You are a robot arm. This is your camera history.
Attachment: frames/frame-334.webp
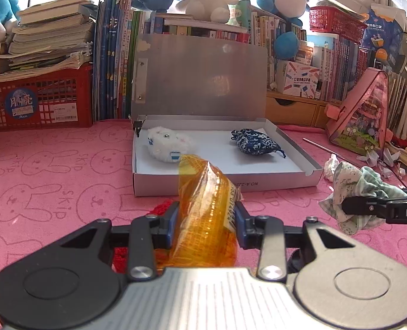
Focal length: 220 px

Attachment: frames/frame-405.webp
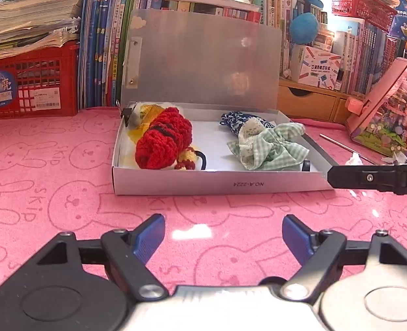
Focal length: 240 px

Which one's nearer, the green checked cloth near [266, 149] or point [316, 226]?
point [316, 226]
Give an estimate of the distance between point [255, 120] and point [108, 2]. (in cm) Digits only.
34.3
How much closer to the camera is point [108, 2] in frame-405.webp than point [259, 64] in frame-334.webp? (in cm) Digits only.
13.5
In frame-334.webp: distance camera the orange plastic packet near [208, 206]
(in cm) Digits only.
12.9
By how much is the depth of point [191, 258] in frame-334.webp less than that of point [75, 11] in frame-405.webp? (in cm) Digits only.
22.4
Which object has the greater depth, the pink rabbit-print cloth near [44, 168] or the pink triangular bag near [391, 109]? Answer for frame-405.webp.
pink triangular bag
